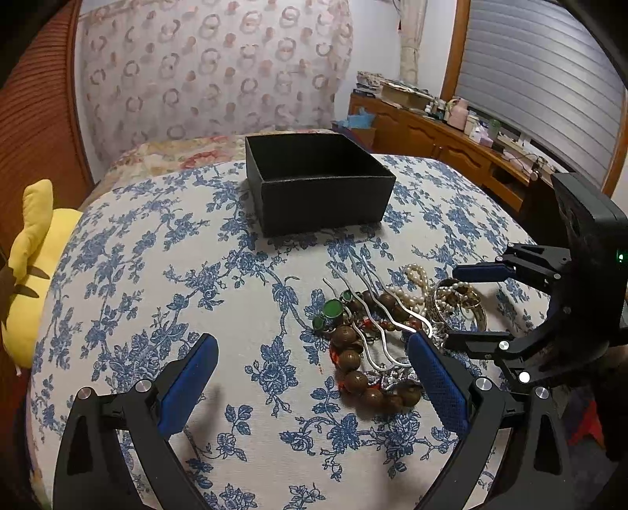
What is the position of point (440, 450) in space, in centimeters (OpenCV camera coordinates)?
(8.0, 11.6, 10.4)

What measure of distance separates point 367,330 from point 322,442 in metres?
0.082

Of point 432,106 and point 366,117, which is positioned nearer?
point 432,106

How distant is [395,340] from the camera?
160mm

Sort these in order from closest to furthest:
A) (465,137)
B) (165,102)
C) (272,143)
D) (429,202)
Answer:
(272,143) < (429,202) < (465,137) < (165,102)

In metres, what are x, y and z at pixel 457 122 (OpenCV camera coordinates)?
(1.005, -1.010, 1.241)

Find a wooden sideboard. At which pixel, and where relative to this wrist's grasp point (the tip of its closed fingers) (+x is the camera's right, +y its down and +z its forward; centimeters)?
(451,145), offset (84.8, -78.1, 104.1)

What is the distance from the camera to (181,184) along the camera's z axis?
27.4 centimetres

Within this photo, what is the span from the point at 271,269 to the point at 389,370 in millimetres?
117

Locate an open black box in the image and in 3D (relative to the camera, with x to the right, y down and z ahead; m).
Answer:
[318, 183], at (0.004, -0.068, 0.188)

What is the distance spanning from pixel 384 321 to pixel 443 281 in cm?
7.5

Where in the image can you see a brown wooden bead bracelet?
[355, 379]

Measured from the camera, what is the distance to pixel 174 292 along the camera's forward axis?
0.166 metres

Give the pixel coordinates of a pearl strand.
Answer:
(418, 283)

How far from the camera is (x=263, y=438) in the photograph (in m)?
0.108

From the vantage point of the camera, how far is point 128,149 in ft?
4.548

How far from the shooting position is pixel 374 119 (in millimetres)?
1710

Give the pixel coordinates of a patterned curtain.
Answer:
(204, 71)

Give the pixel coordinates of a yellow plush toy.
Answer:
(35, 259)

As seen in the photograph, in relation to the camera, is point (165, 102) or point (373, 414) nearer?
point (373, 414)

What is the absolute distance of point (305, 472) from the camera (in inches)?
3.79

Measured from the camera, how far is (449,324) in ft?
0.564

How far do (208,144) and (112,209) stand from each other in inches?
43.82
